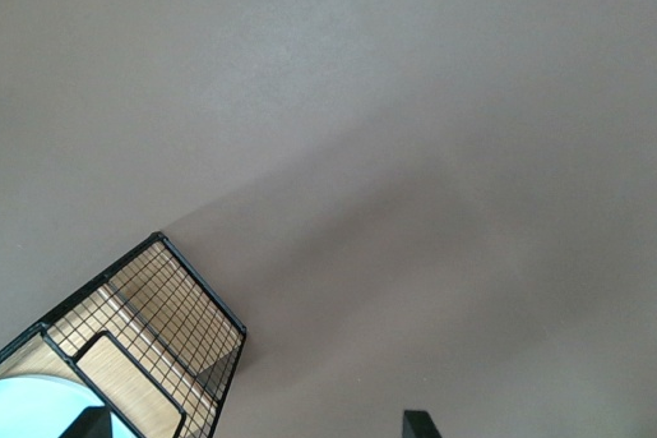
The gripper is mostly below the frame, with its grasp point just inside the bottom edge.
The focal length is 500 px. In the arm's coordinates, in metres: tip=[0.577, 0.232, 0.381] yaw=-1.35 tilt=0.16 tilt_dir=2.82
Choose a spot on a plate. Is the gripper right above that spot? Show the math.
Plate: at (4, 424)
Where the gripper would land: (310, 208)
Gap right in the image ≈ -0.267 m
Gap up in the image ≈ -0.166 m
Image right, in the arm's axes = (cos(yaw), sin(yaw)) = (cos(-1.35), sin(-1.35)) = (0.219, -0.976)
Image up, in the arm's axes = (-sin(yaw), cos(yaw)) = (0.976, 0.219)
Move = gap right * image right + gap up * image up = -0.267 * (0.219, -0.976) + (-0.166) * (0.976, 0.219) = (-0.220, 0.224) m
Target = tip + move = (0.577, 0.232) + (-0.220, 0.224) = (0.357, 0.456) m
Length of the move = sqrt((-0.220)^2 + 0.224^2) = 0.314 m
Lined up (within 0.02 m)? 0.314 >= 0.02, so no
